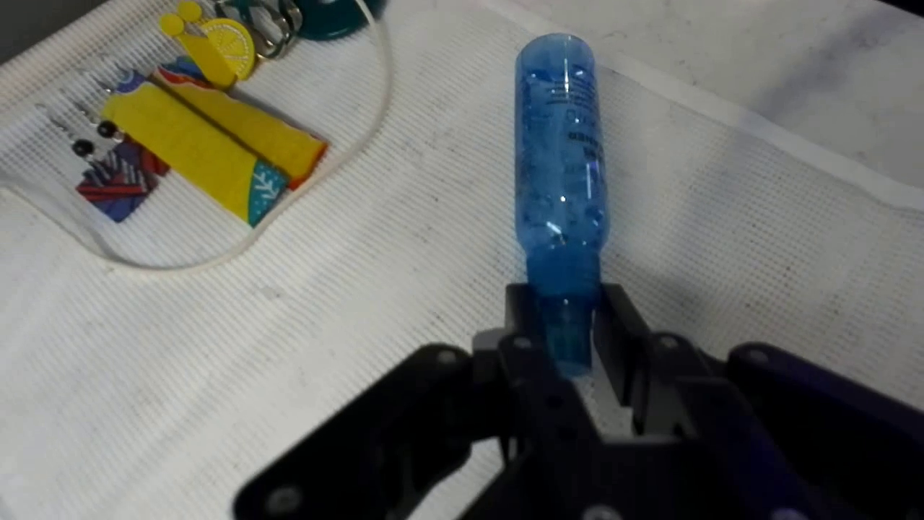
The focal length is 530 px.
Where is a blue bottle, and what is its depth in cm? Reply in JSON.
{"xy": [563, 221], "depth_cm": 16.8}
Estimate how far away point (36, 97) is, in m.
0.231
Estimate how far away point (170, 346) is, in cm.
20.2
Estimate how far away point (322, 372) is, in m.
0.190
